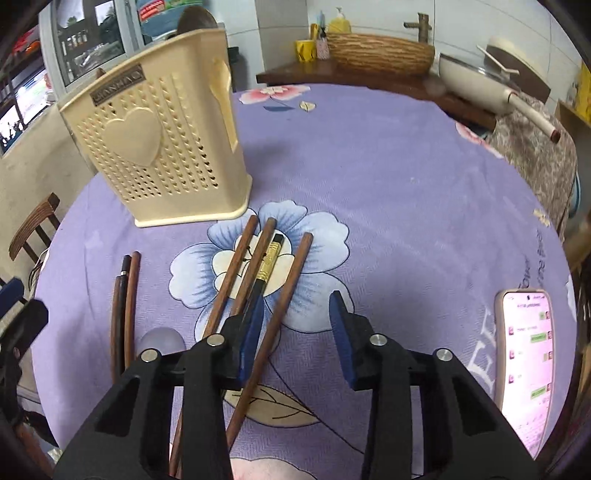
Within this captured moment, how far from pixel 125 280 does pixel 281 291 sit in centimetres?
14.2

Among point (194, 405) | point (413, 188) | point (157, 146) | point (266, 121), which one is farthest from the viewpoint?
point (266, 121)

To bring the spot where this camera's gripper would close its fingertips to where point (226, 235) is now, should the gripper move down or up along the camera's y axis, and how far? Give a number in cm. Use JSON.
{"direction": "up", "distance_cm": 3.9}

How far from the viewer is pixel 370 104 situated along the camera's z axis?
344 millimetres

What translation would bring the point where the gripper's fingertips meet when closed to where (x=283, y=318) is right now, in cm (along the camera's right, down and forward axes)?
(-0.8, 1.4, 0.9)

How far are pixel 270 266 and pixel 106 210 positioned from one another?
259 millimetres

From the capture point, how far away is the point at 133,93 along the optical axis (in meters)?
0.095

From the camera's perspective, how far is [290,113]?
334 millimetres

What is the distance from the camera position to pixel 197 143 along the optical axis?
0.446ft

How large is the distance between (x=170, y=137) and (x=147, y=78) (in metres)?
0.047

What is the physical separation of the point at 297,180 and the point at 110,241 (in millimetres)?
220

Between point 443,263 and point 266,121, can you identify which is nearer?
point 443,263

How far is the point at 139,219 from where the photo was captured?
0.651ft

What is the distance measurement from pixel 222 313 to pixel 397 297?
0.386 feet

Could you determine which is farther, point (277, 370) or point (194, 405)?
point (277, 370)

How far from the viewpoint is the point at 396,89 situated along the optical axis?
481mm

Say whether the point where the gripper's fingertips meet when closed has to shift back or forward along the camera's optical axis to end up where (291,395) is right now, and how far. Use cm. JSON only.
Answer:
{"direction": "back", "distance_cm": 2.1}

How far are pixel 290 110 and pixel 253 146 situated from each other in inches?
5.08

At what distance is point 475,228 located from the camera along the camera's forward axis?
0.160 meters

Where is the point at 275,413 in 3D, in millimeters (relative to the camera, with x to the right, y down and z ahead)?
(-11, 100, 101)

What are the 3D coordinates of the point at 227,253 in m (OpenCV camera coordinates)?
(-0.053, 0.012, 0.174)

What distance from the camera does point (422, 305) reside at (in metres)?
0.129

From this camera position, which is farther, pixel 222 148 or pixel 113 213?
pixel 113 213

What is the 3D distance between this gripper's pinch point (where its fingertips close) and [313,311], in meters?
0.017

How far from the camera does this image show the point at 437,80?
0.557 metres

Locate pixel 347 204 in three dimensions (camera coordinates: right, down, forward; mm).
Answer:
(45, -29, 192)

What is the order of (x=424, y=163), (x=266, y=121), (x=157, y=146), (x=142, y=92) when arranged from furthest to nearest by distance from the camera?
1. (x=266, y=121)
2. (x=424, y=163)
3. (x=157, y=146)
4. (x=142, y=92)
